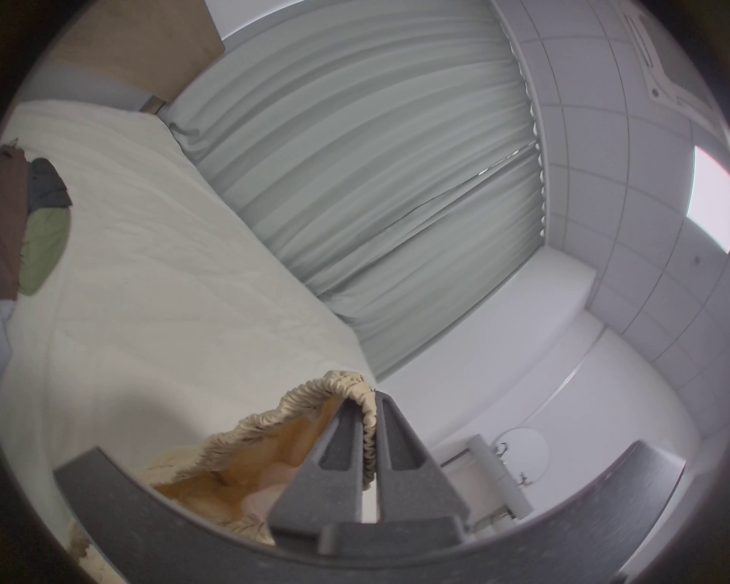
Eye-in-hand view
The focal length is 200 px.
Which of these is closer to the viewer: the spot at (523, 388) or the spot at (323, 310)? the spot at (323, 310)
Any idea how far the spot at (435, 191) is from the spot at (523, 388) (centimeters)? 228 cm
How much is the distance from the spot at (375, 189) to the spot at (461, 206) (centimeters)? 70 cm
From the camera, how far is the spot at (375, 189) (centimeters)? 112 cm
Quick sanity check: the spot at (369, 265) more than 190 cm out from the camera? True or false? false
Less than 60 cm between the lens and the spot at (477, 181)? True or false? false
